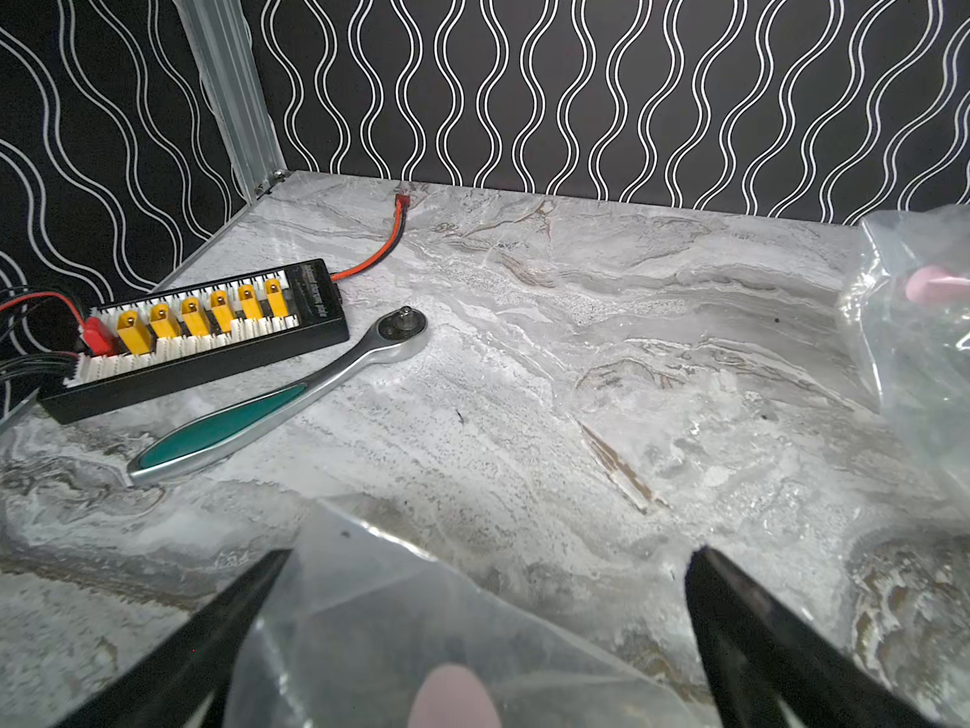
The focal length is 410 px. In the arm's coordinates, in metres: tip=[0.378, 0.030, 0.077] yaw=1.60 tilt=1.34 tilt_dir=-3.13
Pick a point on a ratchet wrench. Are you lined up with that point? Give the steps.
Ratchet wrench: pixel (276, 404)
Spot straight below the gripper: (483, 664)
Error right in the picture ≈ -0.103 m
Error up in the picture ≈ 0.095 m
Picture right, in the arm's axes = (cos(yaw), sin(yaw)) = (cos(1.60), sin(1.60)) = (-0.029, 1.000)
Picture up, in the arm's axes = (-sin(yaw), cos(yaw)) = (-1.000, -0.029)
Move = error right × picture right + error up × picture up = -0.103 × (-0.029, 1.000) + 0.095 × (-1.000, -0.029) = (-0.092, -0.106) m
Goal = tip + move = (0.378, 0.030) + (-0.092, -0.106) = (0.286, -0.076) m
Length of the move = √((-0.092)² + (-0.106)²) = 0.140 m
Lined up (within 0.02 m)? 0.140 ≥ 0.02, so no
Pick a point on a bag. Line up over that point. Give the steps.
Bag: pixel (364, 629)
Spot straight below the gripper: (483, 664)
Error right in the picture ≈ -0.042 m
Error up in the picture ≈ 0.009 m
Picture right, in the arm's axes = (cos(yaw), sin(yaw)) = (cos(1.60), sin(1.60)) = (-0.029, 1.000)
Picture up, in the arm's axes = (-sin(yaw), cos(yaw)) = (-1.000, -0.029)
Move = error right × picture right + error up × picture up = -0.042 × (-0.029, 1.000) + 0.009 × (-1.000, -0.029) = (-0.008, -0.042) m
Goal = tip + move = (0.378, 0.030) + (-0.008, -0.042) = (0.370, -0.012) m
Length of the move = √((-0.008)² + (-0.042)²) = 0.043 m
Already lined up (within 0.02 m)? 0.043 ≥ 0.02, so no
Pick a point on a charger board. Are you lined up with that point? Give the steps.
Charger board: pixel (200, 329)
Spot straight below the gripper: (483, 664)
Error right in the picture ≈ -0.158 m
Error up in the picture ≈ 0.136 m
Picture right, in the arm's axes = (cos(yaw), sin(yaw)) = (cos(1.60), sin(1.60)) = (-0.029, 1.000)
Picture up, in the arm's axes = (-sin(yaw), cos(yaw)) = (-1.000, -0.029)
Move = error right × picture right + error up × picture up = -0.158 × (-0.029, 1.000) + 0.136 × (-1.000, -0.029) = (-0.131, -0.162) m
Goal = tip + move = (0.378, 0.030) + (-0.131, -0.162) = (0.247, -0.132) m
Length of the move = √((-0.131)² + (-0.162)²) = 0.208 m
Lined up (within 0.02 m)? 0.208 ≥ 0.02, so no
